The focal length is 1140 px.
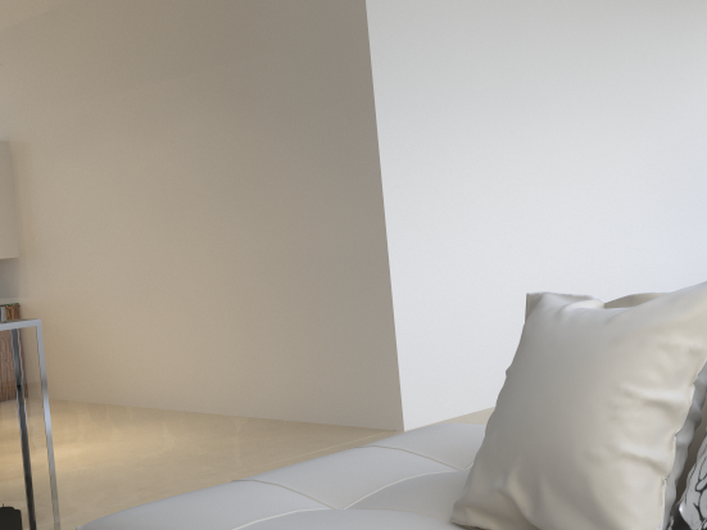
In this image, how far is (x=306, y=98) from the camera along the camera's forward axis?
253 inches

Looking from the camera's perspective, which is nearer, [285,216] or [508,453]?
[508,453]

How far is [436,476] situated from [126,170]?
17.6 feet

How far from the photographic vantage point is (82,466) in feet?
19.1

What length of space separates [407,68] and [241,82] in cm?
110

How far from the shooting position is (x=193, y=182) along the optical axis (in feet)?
23.6

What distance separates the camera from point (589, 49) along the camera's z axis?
7551 mm

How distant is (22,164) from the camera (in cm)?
866

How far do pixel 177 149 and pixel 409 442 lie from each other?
4.44 meters

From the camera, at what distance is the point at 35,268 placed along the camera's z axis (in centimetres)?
865

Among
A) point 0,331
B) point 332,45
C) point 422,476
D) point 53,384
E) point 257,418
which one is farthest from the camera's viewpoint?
point 53,384

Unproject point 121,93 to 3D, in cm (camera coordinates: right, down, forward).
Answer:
(-158, -117, 766)

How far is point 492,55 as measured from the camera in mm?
6801

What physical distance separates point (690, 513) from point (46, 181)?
23.4ft

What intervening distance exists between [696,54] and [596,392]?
7.00m

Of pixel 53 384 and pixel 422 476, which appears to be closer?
pixel 422 476

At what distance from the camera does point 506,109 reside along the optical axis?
22.6 ft

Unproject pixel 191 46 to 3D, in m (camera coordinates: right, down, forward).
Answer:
(-1.02, -1.37, 7.09)

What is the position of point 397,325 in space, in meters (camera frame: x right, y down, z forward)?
(0.23, 0.32, 6.11)

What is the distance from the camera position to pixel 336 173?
6299 millimetres

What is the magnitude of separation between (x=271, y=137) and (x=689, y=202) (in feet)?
11.1

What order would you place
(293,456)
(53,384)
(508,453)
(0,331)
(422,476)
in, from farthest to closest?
(53,384) → (293,456) → (0,331) → (422,476) → (508,453)

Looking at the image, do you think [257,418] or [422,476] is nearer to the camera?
[422,476]
